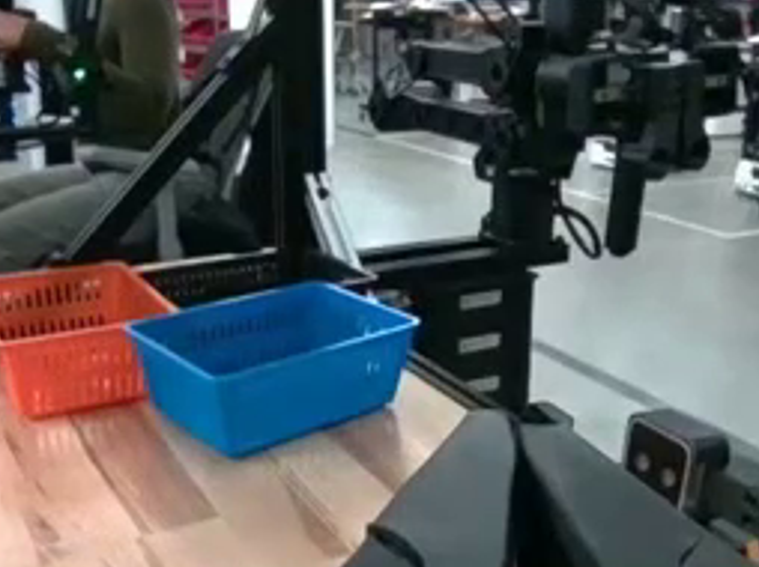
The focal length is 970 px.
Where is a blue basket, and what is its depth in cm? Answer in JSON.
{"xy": [315, 359], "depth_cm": 57.1}
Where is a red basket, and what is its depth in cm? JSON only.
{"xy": [67, 359], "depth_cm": 60.9}
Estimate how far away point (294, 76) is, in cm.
77.5
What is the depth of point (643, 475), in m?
0.497
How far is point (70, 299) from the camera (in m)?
0.730
